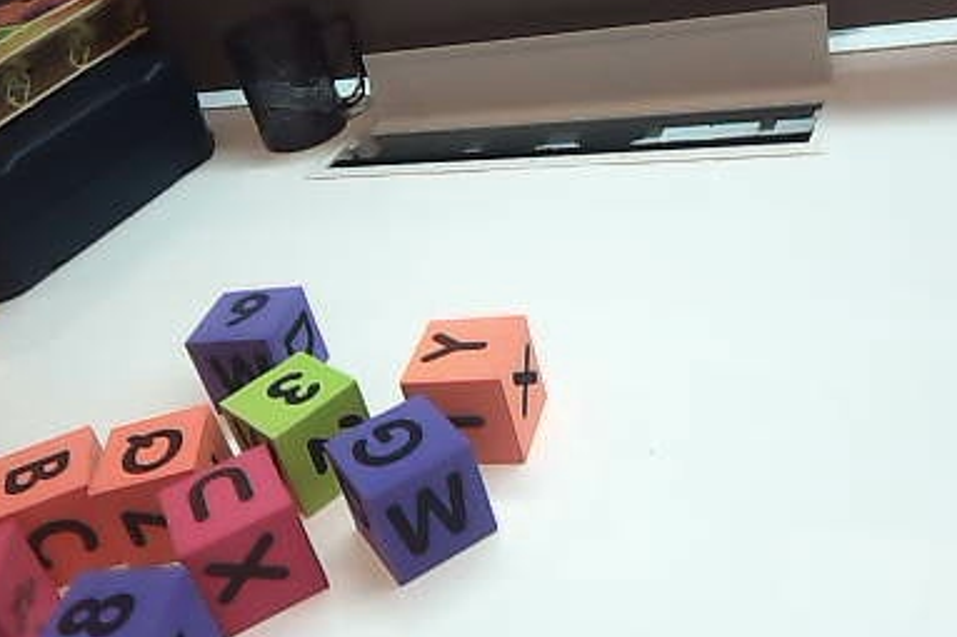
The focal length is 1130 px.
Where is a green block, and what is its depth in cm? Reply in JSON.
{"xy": [303, 400], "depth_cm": 52.9}
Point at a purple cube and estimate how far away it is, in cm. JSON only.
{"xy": [408, 468], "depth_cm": 46.6}
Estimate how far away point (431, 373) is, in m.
0.520
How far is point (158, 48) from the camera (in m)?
1.038
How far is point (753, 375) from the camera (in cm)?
53.9
